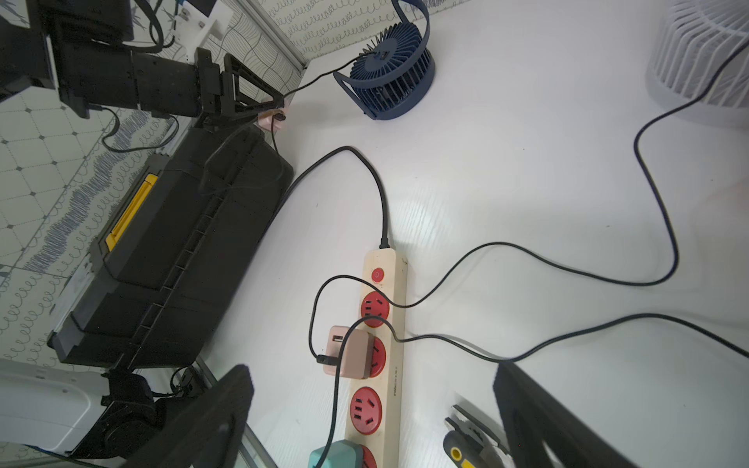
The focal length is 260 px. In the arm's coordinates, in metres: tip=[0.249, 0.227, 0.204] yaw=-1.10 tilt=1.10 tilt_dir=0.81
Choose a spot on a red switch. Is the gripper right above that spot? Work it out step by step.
Red switch: pixel (377, 275)
Spot straight below the gripper: (488, 390)
Offset right in the picture: about -0.095 m
Offset up in the picture: about 0.110 m
Picture right, in the arm's axes = (cos(yaw), sin(yaw)) = (cos(-1.10), sin(-1.10)) = (0.454, -0.891)
Picture up, in the arm's axes = (-sin(yaw), cos(yaw)) = (0.891, 0.454)
Move = offset right * picture right + offset up * picture up = -0.095 * (0.454, -0.891) + 0.110 * (0.891, 0.454) = (0.055, 0.135) m
Target = tip + move = (0.249, 0.227) + (0.055, 0.135) = (0.304, 0.362) m
Distance to move = sqrt(0.055^2 + 0.135^2) = 0.146 m
Lined up (within 0.02 m)? 0.146 >= 0.02, so no
